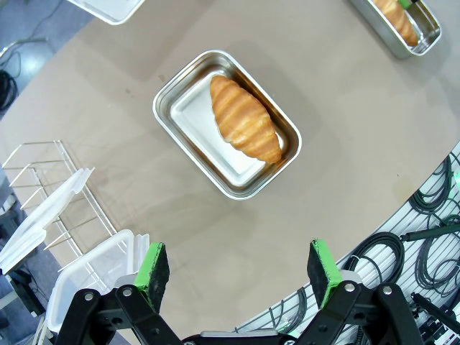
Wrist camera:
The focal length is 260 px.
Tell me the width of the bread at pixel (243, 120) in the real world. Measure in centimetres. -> 6.9
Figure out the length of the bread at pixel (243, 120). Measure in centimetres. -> 13.7
